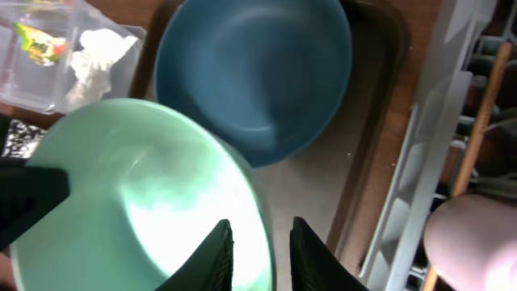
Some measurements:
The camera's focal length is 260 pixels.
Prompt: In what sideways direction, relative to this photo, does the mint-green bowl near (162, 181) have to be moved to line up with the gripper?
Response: right

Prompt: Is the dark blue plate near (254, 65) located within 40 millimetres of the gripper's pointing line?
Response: Yes

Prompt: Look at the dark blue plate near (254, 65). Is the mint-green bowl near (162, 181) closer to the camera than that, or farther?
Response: closer

